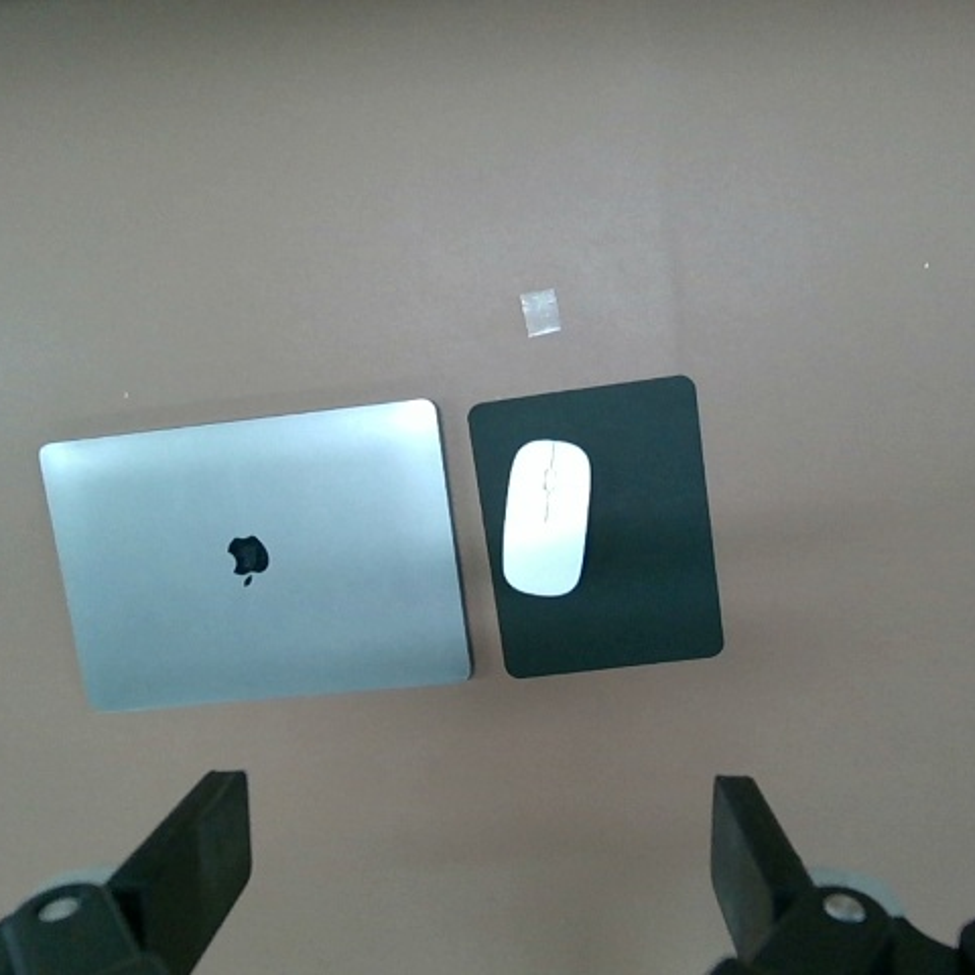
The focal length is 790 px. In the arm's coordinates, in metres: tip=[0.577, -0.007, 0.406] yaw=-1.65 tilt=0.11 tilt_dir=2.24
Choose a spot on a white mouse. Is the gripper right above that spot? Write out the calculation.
White mouse: at (547, 516)
Spot straight below the gripper: (563, 492)
Gap right in the image: about -0.012 m
Gap up in the image: about -0.016 m
Image right, in the arm's axes = (cos(yaw), sin(yaw)) = (cos(-1.65), sin(-1.65)) = (-0.079, -0.997)
Image up, in the arm's axes = (-sin(yaw), cos(yaw)) = (0.997, -0.079)
Move = gap right * image right + gap up * image up = -0.012 * (-0.079, -0.997) + (-0.016) * (0.997, -0.079) = (-0.015, 0.013) m
Target = tip + move = (0.577, -0.007) + (-0.015, 0.013) = (0.562, 0.006) m
Length of the move = sqrt((-0.015)^2 + 0.013^2) = 0.01985 m
Lined up (within 0.02 m)? 0.01985 < 0.02, so yes
